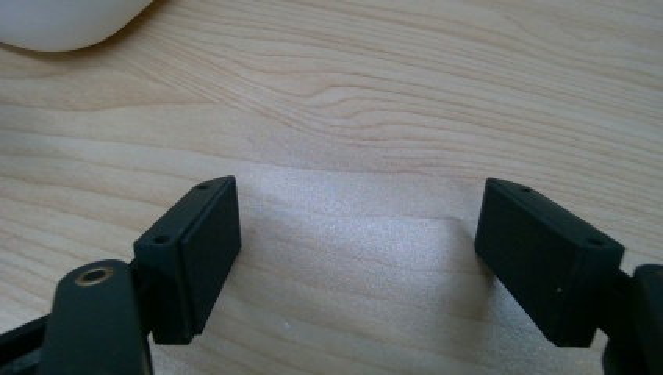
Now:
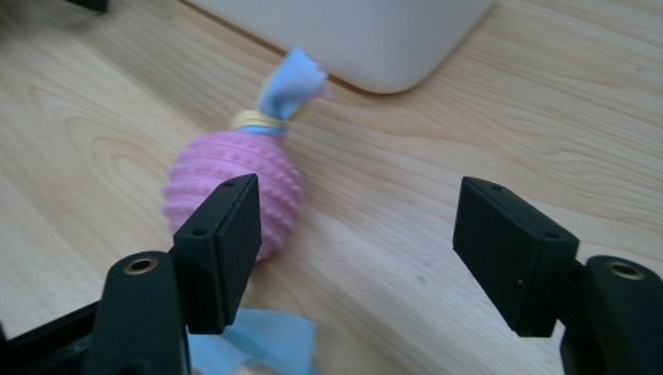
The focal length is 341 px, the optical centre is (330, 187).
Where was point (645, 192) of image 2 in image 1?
[436, 125]
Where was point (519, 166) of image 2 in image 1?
[269, 121]
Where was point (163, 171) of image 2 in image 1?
out of view
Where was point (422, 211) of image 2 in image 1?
[109, 223]
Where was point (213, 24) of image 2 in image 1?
out of view
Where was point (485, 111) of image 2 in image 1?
[229, 53]
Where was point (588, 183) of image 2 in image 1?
[364, 126]
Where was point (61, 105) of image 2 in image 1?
out of view
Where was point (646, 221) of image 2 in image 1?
[437, 164]
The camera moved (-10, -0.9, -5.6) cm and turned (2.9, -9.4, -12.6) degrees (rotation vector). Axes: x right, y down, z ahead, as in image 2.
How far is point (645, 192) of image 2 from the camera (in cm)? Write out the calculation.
In image 1: (436, 125)
Lens distortion: small
With the camera's turn undone = (436, 125) rotated by (-2.9, 9.4, 12.6) degrees = (510, 171)
Parallax in x = 510 − 645 = -135 px
Pixels from centre = 510 − 330 = 180 px
Depth = (focal length × move right − pixels from centre × move ahead) / parallax = (341 × (-10) − 180 × (-5.6)) / (-135) = (-3410 − (-1008)) / (-135) = -2402 / (-135) = 17.8 cm
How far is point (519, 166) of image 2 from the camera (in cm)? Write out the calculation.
In image 1: (269, 121)
Lens distortion: small
With the camera's turn undone = (269, 121) rotated by (-2.9, 9.4, 12.6) degrees = (339, 134)
Parallax in x = 339 − 519 = -180 px
Pixels from centre = 339 − 330 = 9 px
Depth = (focal length × move right − pixels from centre × move ahead) / parallax = (341 × (-10) − 9 × (-5.6)) / (-180) = (-3410 − (-50.4)) / (-180) = -3359.6 / (-180) = 18.7 cm
